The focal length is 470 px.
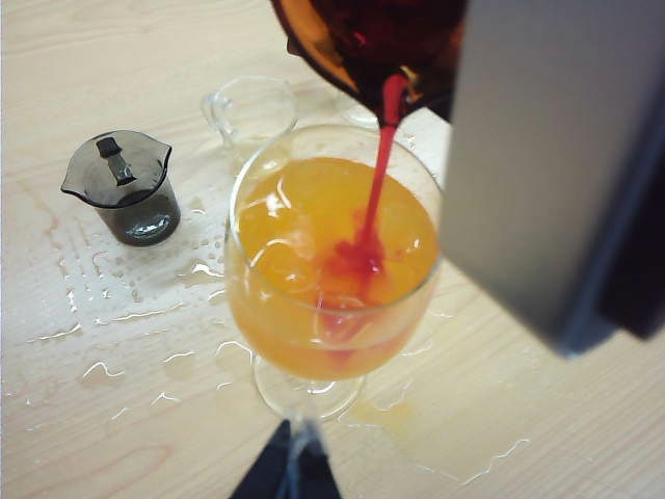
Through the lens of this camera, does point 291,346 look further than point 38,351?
No

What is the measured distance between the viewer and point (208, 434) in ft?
0.95

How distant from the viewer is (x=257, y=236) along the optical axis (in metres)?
0.14

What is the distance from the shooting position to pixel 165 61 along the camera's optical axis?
0.42 metres

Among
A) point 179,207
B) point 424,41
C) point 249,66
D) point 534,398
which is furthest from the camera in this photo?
point 249,66

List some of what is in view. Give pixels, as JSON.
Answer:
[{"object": "grenadine", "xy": [379, 167]}, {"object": "goblet", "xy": [313, 301]}]

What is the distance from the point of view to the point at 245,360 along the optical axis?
312 mm

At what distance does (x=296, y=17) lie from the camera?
10.7cm

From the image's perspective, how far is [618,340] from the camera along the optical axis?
0.35 m

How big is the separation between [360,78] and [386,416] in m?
0.24

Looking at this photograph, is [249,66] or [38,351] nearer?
[38,351]

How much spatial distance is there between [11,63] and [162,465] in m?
0.36

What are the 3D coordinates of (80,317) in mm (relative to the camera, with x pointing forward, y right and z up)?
(313, -172, -44)

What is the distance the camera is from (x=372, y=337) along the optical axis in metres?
0.14

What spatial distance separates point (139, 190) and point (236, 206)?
0.824ft

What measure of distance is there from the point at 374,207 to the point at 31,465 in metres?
0.26

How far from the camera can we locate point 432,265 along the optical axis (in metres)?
0.15

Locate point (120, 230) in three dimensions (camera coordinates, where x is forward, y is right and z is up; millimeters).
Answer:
(323, -151, 14)
